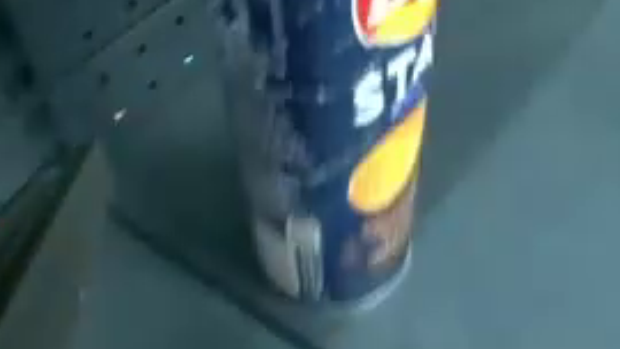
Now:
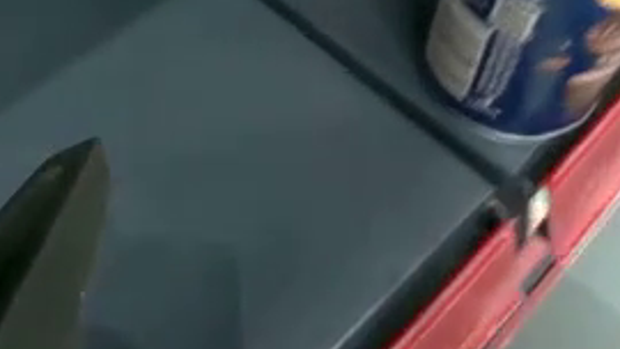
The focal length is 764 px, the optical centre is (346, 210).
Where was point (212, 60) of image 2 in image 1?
out of view
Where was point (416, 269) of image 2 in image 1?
out of view
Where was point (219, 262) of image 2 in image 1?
out of view
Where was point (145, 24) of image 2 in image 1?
out of view
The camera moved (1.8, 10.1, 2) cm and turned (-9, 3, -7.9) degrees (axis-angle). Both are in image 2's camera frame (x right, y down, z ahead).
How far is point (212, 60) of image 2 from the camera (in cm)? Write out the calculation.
In image 1: out of view, so can't triangulate
Depth by eye ≈ 26.9 cm
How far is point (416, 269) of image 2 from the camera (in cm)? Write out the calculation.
In image 1: out of view, so can't triangulate
Depth by eye ≈ 23.8 cm
